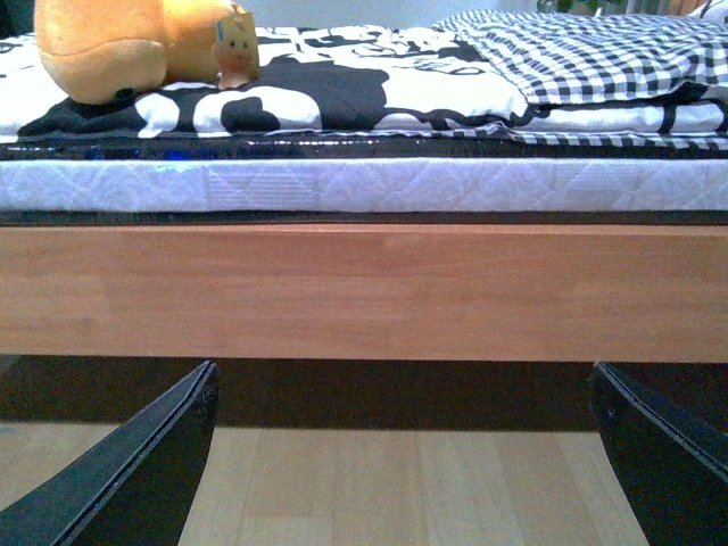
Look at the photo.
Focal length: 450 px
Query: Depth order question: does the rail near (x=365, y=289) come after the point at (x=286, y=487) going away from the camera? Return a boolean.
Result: false
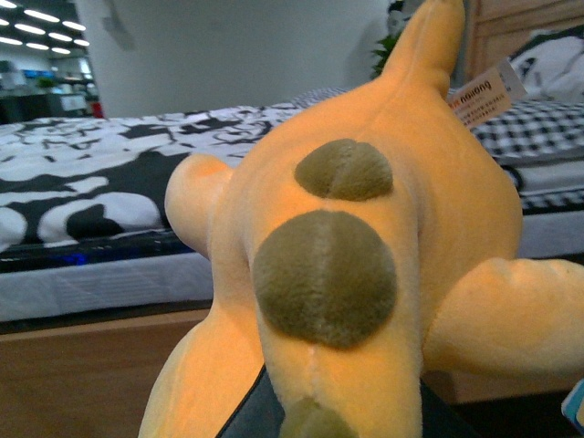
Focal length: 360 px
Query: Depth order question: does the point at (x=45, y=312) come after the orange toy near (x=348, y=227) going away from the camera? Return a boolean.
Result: true
